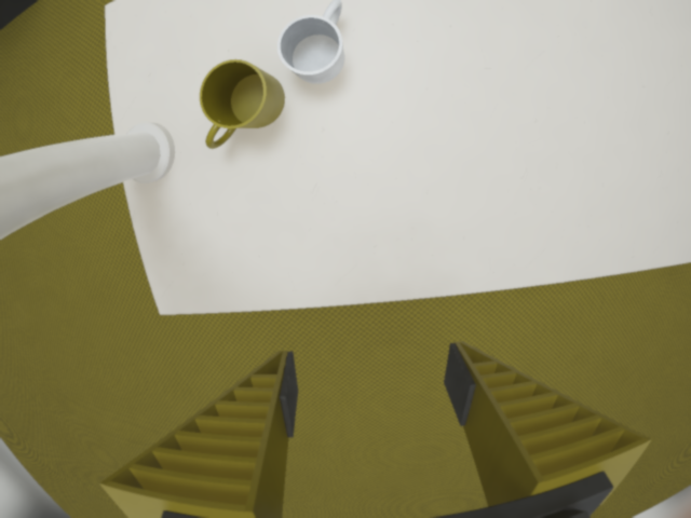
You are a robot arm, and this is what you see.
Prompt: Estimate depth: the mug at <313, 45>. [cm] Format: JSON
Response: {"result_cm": 38.7}

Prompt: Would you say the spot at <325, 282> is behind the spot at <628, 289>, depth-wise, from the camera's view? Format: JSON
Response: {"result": false}

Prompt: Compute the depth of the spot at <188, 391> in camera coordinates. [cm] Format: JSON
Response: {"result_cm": 162.4}

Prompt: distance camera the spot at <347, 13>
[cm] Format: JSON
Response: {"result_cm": 37.2}

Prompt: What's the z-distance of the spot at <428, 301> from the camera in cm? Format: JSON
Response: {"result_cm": 137.8}

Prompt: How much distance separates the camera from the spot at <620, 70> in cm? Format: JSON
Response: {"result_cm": 36.6}

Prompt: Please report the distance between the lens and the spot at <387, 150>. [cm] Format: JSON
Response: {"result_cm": 43.8}

